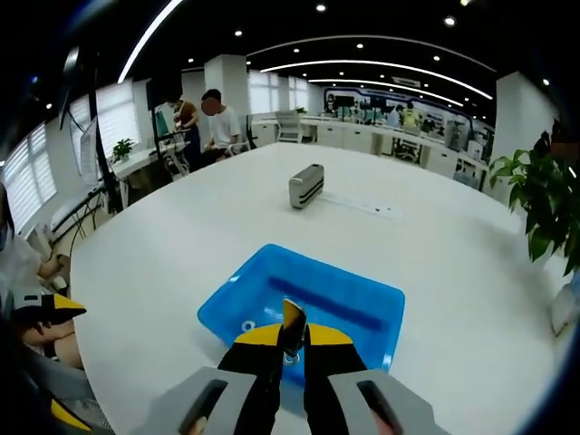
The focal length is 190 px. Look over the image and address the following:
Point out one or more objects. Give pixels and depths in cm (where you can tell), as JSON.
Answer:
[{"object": "tweezers", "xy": [292, 312]}, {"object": "blue container", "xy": [350, 294], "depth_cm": 19.2}]

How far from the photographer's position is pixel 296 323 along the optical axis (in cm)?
9.2

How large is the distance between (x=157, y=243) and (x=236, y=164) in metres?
0.483

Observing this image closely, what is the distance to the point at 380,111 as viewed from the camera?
145.83 inches

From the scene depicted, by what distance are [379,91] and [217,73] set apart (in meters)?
4.401

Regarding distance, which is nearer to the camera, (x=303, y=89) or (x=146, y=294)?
(x=146, y=294)

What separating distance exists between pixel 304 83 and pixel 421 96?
3.585 metres

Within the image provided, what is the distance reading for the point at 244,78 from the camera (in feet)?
9.172

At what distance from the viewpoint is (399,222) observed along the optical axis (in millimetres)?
352

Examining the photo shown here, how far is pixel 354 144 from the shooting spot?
2.156 meters

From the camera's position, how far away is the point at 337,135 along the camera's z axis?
221.2 cm

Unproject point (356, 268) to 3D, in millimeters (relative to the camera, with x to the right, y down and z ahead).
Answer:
(91, 55, 260)

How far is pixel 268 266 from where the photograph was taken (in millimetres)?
228

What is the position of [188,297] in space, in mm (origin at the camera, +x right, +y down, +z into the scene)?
(-139, 90, 219)

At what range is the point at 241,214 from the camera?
0.387 metres

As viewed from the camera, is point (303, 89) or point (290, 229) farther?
point (303, 89)

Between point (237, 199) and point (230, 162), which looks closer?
point (237, 199)

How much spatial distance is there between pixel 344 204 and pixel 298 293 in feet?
0.843
